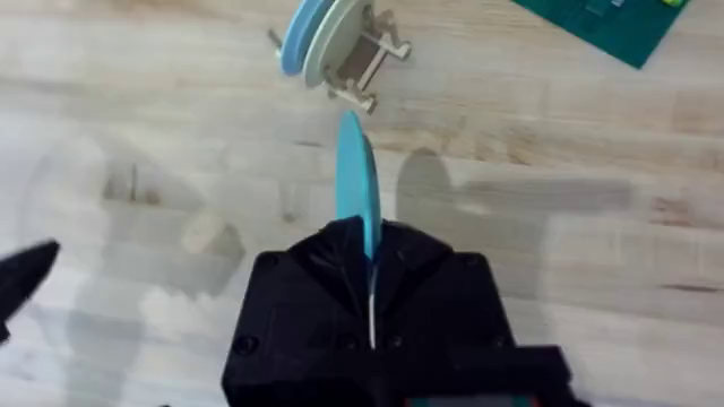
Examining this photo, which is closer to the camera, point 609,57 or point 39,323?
point 609,57

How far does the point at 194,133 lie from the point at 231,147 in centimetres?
5.1

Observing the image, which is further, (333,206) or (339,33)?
(333,206)

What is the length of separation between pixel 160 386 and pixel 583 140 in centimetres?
53.9

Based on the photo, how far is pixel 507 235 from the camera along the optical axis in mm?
423

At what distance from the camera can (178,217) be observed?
48.7 cm

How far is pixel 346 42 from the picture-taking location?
0.402 m

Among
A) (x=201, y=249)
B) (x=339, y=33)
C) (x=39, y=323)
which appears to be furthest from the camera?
(x=39, y=323)

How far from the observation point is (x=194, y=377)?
47.3cm

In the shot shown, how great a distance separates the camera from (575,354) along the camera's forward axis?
16.00 inches

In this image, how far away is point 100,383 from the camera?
49.3cm

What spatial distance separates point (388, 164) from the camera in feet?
1.472

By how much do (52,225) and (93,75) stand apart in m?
0.195

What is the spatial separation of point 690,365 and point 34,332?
72.7 centimetres

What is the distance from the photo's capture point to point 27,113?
0.530m

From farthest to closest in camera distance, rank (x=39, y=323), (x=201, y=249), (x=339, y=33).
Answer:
(x=39, y=323) → (x=201, y=249) → (x=339, y=33)

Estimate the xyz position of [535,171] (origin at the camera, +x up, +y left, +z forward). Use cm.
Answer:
(2.7, -17.2, 42.3)

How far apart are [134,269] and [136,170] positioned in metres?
0.119

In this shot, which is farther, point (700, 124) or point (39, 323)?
point (39, 323)

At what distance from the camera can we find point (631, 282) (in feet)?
1.317

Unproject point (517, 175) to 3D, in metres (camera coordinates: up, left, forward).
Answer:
(0.023, -0.155, 0.425)

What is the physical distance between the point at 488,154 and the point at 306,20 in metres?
0.222

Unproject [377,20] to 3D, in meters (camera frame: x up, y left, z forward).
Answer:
(0.196, -0.011, 0.459)
